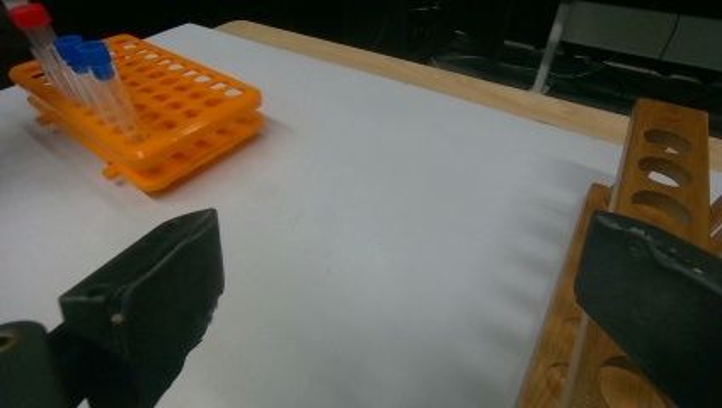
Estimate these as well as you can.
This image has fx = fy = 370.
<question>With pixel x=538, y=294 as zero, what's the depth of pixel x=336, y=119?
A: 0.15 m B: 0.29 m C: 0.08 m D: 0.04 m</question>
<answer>A: 0.15 m</answer>
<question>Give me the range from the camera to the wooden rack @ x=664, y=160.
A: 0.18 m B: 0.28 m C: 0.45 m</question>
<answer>A: 0.18 m</answer>
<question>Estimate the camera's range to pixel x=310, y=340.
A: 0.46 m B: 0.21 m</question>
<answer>B: 0.21 m</answer>
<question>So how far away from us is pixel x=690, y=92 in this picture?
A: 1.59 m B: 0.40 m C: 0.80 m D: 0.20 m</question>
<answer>A: 1.59 m</answer>
